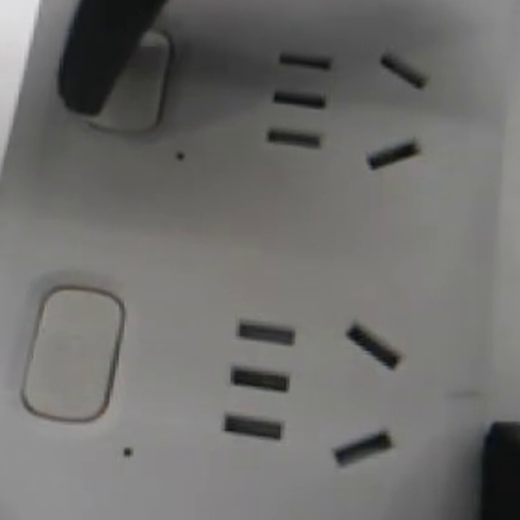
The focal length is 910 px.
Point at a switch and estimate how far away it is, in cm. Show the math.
Position in the image: (142, 91)
Edge pixels: (112, 131), (171, 50)
Size in pixels = √((171 − 112)² + (131 − 50)²) = 100 px
Real size ≈ 1.5 cm
Depth = focal length × real size ÷ size in pixels = 910 × 1.5 ÷ 100 = 13.7 cm
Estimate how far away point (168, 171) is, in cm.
12.7
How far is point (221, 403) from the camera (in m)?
0.117
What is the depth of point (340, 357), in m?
0.119
